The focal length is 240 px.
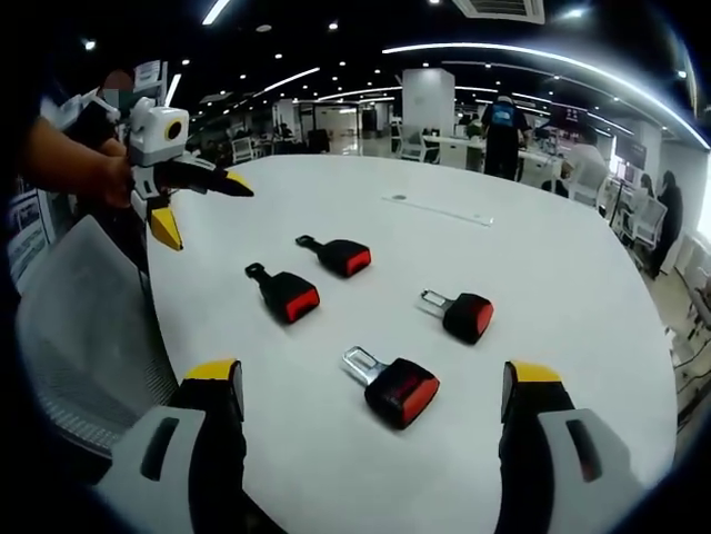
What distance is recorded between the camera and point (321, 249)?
36.1cm

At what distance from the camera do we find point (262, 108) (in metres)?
4.749

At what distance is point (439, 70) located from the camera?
3507 mm

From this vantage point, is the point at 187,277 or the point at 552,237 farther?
the point at 552,237

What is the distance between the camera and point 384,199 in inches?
26.30

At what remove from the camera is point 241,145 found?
316.8cm

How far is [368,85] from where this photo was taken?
16.444 ft

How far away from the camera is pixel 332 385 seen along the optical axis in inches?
7.94

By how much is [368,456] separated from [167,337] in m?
0.297

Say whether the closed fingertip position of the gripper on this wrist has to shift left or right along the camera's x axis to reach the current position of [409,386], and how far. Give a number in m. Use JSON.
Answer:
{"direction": "right", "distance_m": 0.034}

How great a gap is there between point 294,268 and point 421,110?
5.163m

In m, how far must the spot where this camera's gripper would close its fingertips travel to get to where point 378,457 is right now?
0.098

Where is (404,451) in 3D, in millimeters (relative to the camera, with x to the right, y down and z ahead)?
(35, 155, 144)

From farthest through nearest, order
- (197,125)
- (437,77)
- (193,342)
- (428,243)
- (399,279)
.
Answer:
(197,125), (437,77), (428,243), (399,279), (193,342)

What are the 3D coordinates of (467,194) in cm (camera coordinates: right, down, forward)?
(36.2, -23.2, 73.1)

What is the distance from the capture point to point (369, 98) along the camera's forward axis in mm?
5182

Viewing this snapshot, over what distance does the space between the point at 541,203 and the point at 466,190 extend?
1.131 ft

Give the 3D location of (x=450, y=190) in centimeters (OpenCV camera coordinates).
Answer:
(30.8, -24.7, 75.6)

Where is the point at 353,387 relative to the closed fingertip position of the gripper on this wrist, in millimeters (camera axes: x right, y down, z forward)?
(-12, 58, 75)

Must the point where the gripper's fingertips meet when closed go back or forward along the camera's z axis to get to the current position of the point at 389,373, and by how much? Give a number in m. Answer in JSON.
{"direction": "forward", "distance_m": 0.057}

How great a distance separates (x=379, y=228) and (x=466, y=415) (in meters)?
0.394

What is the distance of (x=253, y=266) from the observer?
36.9cm

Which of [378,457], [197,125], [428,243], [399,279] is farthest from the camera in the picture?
[197,125]

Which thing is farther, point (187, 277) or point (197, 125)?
point (197, 125)

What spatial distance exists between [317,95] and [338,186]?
21.124 ft

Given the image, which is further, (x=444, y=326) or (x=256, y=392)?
(x=444, y=326)

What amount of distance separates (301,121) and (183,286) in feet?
19.693
